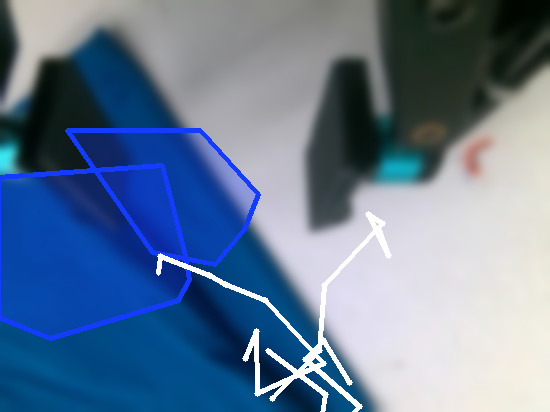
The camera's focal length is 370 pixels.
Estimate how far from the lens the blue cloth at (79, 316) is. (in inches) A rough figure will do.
roughly 7 inches

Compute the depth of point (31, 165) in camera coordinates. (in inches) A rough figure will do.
roughly 3 inches

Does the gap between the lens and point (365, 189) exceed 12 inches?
no

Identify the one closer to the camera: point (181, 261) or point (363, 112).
point (363, 112)

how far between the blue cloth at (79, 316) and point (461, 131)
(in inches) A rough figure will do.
roughly 8 inches

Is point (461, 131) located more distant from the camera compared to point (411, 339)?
no

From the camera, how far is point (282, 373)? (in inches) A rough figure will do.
roughly 7 inches

